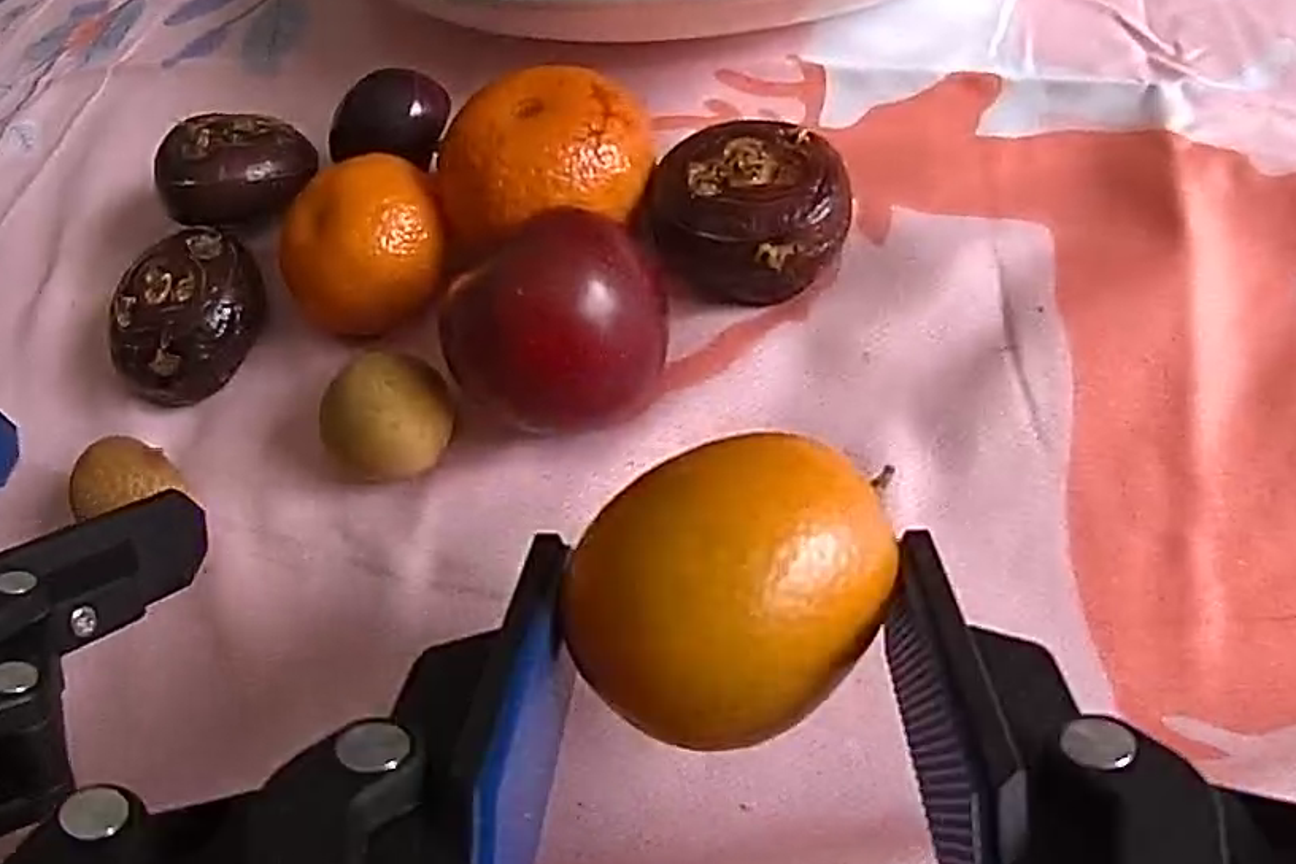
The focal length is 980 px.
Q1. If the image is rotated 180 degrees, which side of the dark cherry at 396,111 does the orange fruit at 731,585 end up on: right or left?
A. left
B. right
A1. A

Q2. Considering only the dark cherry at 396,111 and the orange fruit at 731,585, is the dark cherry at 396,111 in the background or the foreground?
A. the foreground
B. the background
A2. B

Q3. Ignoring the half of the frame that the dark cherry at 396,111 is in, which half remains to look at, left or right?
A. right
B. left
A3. A

